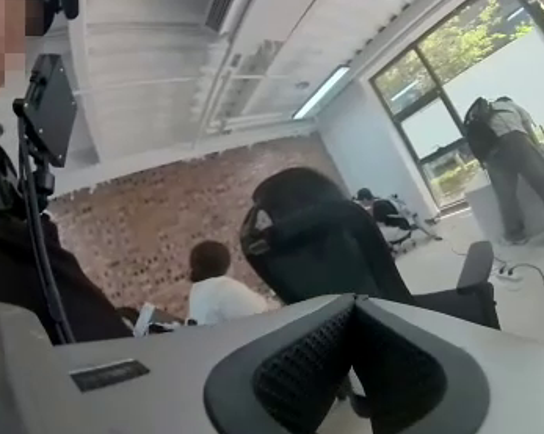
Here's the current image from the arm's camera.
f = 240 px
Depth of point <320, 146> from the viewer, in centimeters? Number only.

585.4

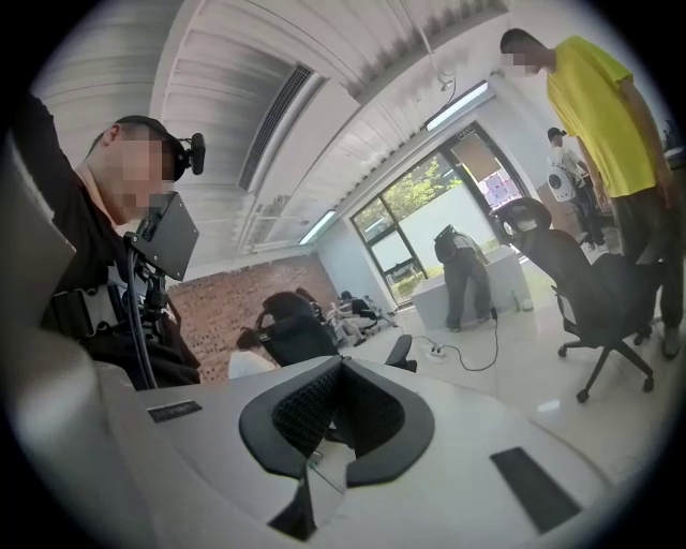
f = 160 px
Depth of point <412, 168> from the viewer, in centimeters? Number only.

388.9

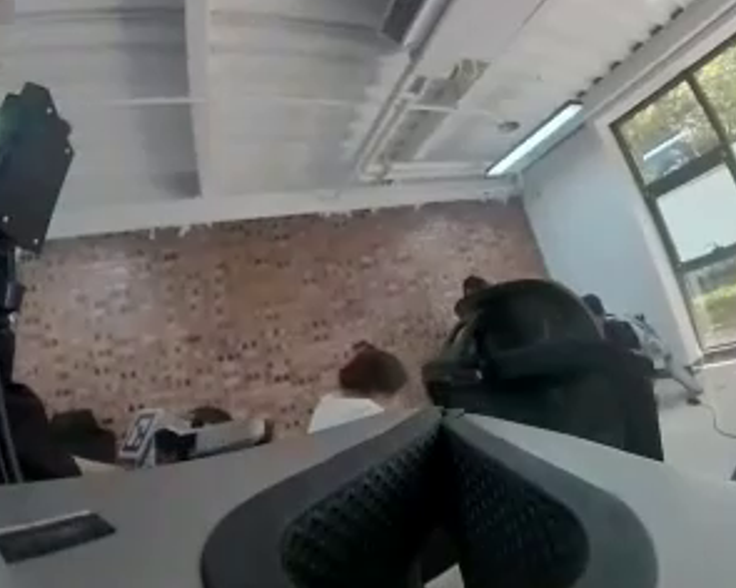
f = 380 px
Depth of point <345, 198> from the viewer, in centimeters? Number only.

484.9

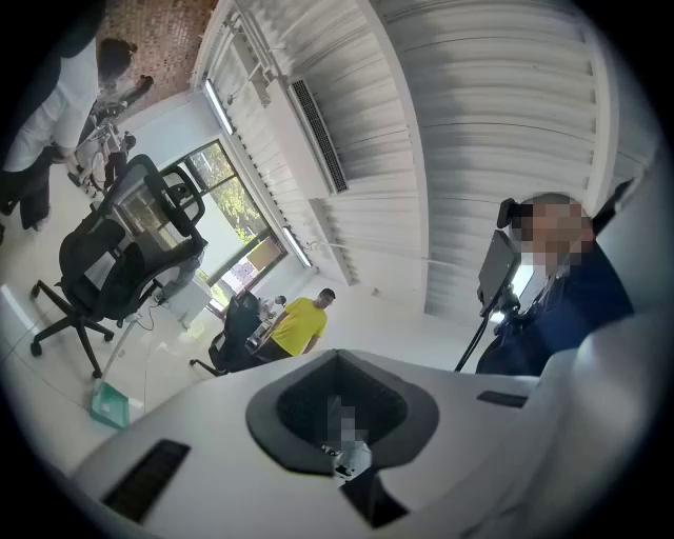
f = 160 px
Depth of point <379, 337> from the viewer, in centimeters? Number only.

404.1

